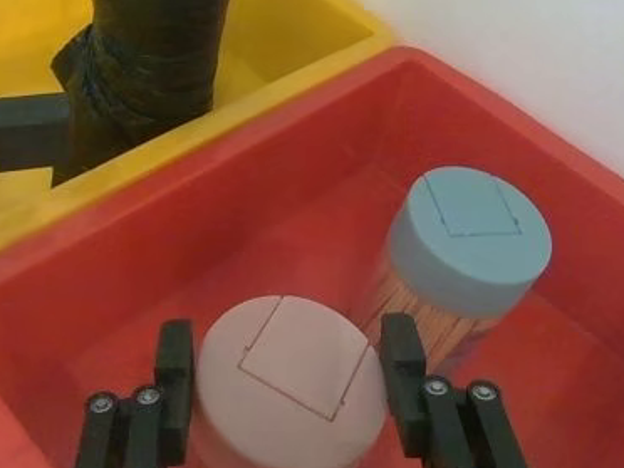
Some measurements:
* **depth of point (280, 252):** 0.287 meters
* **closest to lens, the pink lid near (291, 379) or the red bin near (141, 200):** The pink lid
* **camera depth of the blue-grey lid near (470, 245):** 0.208 meters
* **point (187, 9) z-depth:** 0.201 meters
